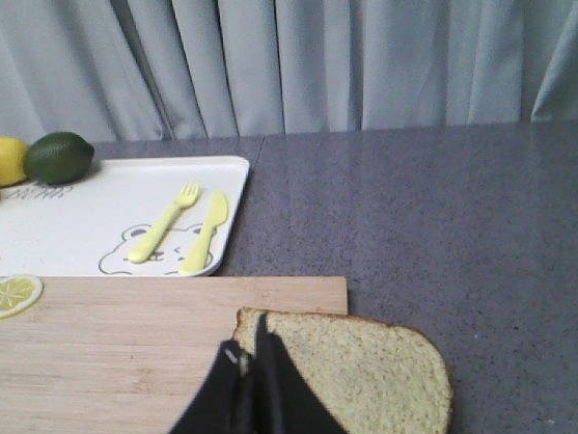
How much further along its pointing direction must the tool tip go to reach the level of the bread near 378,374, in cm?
I'd say 17.6 centimeters.
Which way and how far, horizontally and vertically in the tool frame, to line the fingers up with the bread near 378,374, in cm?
It's 8.1 centimeters to the right and 12.4 centimeters down in the gripper's frame.
